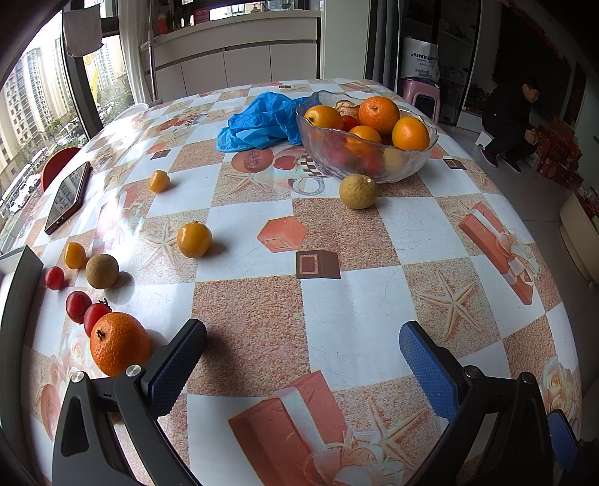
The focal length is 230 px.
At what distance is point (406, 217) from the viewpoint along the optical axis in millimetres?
166

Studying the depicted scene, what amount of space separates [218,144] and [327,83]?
1.171 ft

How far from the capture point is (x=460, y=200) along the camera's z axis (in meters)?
0.179

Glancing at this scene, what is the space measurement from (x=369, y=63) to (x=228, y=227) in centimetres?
150.4

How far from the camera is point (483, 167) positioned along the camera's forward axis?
126.7 cm

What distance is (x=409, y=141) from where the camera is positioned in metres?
0.160

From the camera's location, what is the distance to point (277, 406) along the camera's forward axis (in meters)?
0.094

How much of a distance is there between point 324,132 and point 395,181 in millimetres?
72

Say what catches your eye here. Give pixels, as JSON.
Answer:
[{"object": "clear glass bowl", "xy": [411, 159]}]

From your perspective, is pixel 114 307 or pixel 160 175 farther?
pixel 160 175

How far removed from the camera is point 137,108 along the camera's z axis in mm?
806

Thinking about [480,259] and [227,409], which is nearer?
[227,409]

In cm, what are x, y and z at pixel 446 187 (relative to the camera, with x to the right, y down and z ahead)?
(14.2, -6.7, 19.0)

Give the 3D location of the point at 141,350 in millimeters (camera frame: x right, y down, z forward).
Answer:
(-85, 50, 93)

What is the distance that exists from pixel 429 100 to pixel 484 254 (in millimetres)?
1675

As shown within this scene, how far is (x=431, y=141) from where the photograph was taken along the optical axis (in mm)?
156

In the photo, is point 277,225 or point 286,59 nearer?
point 277,225

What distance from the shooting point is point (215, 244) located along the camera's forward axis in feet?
0.494
